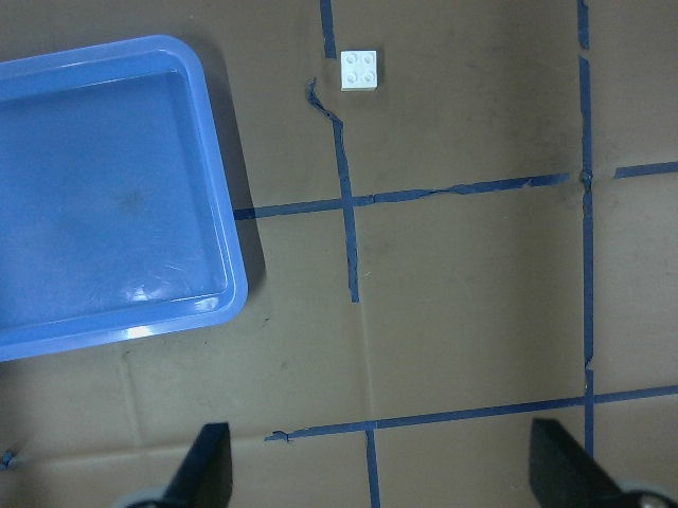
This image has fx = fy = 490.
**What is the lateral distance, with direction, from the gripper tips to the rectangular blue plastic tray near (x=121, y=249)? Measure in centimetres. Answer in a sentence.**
Centering the tool tip on the rectangular blue plastic tray near (x=121, y=249) calls for a sideways translation of 22.9 centimetres left.

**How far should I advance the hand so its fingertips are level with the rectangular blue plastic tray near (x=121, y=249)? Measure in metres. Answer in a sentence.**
The gripper's remaining advance to be level with the rectangular blue plastic tray near (x=121, y=249) is 0.328 metres.

